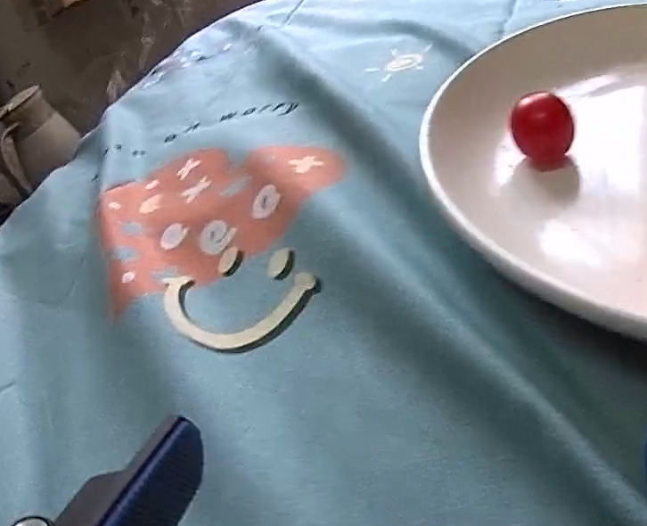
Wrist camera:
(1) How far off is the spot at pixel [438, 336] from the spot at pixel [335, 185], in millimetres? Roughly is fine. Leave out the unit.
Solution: 104
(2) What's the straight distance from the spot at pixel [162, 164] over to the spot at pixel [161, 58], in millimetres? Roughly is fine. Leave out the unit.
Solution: 794
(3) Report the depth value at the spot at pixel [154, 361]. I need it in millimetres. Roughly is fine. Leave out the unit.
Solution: 216
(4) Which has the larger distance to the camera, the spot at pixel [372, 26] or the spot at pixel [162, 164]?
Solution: spot at pixel [372, 26]
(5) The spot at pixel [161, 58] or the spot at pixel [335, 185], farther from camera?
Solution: spot at pixel [161, 58]
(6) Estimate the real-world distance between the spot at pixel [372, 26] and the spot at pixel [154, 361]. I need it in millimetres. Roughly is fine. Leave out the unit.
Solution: 334
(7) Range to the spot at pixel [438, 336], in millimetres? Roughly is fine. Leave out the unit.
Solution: 174
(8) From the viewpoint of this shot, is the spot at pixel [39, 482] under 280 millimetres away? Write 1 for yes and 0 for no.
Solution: 1
